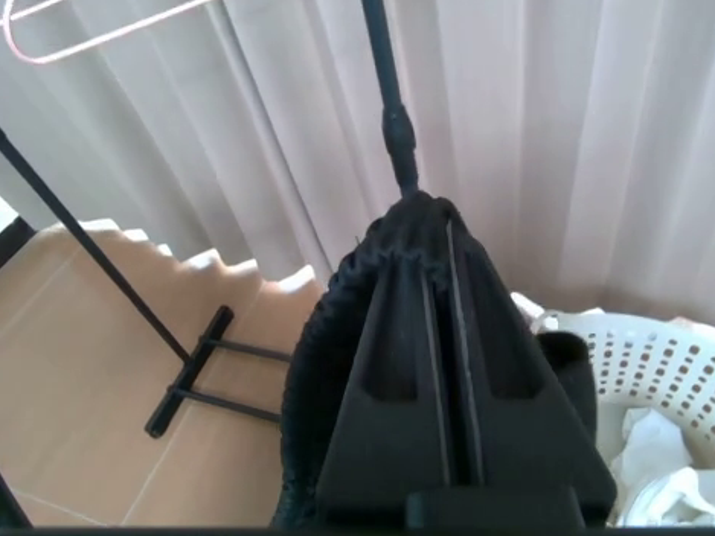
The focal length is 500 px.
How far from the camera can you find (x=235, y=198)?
132.5cm

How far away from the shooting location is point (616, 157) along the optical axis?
0.88m

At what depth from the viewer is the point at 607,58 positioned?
74.6cm

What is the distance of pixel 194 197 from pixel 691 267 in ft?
4.11

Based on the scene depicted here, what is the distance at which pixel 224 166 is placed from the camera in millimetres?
1253

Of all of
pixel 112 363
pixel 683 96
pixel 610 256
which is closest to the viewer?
pixel 683 96

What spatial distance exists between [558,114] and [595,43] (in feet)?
0.48

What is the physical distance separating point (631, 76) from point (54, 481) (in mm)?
1577

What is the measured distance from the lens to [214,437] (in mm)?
1283

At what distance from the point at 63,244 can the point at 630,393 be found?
200.1 cm

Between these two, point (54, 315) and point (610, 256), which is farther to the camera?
point (54, 315)

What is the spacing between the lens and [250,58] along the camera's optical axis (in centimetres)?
97.4

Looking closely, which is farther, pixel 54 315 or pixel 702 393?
pixel 54 315

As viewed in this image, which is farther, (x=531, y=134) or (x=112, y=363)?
(x=112, y=363)

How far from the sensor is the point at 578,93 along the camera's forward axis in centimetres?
79.6

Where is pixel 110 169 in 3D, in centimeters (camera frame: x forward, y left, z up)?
(144.7, 69.0, 27.7)

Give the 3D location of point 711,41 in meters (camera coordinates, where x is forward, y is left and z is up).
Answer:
(0.668, -0.511, 0.327)

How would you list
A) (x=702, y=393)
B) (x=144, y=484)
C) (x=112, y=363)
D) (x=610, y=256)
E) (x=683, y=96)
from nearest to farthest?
1. (x=683, y=96)
2. (x=702, y=393)
3. (x=610, y=256)
4. (x=144, y=484)
5. (x=112, y=363)

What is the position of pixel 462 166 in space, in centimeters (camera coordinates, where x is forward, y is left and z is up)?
(99.1, -21.6, 20.6)

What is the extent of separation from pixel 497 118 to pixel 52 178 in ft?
4.96

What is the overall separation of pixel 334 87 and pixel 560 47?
425mm

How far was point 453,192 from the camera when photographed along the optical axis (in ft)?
3.43

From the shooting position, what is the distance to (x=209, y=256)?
1721 millimetres
